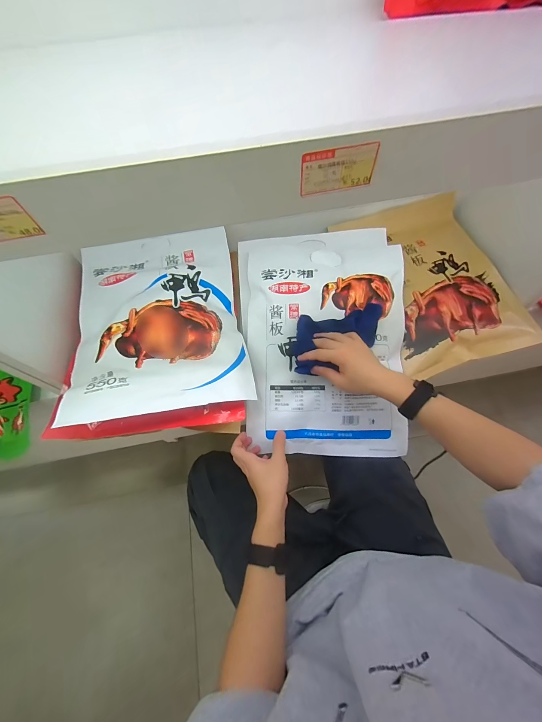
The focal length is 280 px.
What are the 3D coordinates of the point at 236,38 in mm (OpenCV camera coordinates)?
(-69, -641, 559)

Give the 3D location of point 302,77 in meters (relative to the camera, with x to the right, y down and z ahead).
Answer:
(0.064, -0.583, 0.580)

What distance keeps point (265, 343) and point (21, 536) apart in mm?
1293

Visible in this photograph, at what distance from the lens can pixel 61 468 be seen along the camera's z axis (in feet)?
3.727

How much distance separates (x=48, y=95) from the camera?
1.677 ft

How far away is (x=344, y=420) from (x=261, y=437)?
0.532 feet

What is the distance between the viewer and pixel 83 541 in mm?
1080

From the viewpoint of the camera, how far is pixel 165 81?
59.5cm

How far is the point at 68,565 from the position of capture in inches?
44.65

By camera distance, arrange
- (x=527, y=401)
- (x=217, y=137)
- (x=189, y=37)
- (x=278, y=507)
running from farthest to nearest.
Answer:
(x=527, y=401) > (x=217, y=137) > (x=189, y=37) > (x=278, y=507)

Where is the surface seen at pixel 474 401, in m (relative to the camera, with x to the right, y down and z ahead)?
(0.992, 0.196, 1.375)

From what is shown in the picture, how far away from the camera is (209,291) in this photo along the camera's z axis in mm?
596

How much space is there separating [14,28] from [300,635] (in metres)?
1.004

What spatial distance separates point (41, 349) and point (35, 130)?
15.66 inches

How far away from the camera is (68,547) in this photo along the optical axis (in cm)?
112.2

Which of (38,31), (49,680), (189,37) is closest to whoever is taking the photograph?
(38,31)

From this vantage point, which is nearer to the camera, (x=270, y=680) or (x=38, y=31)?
(x=270, y=680)

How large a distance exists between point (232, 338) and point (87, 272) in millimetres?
365

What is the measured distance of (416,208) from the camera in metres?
0.661

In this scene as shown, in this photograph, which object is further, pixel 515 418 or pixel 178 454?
pixel 515 418

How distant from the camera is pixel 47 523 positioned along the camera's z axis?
112.3cm

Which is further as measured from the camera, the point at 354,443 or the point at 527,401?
the point at 527,401

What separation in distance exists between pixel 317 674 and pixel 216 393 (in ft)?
1.146
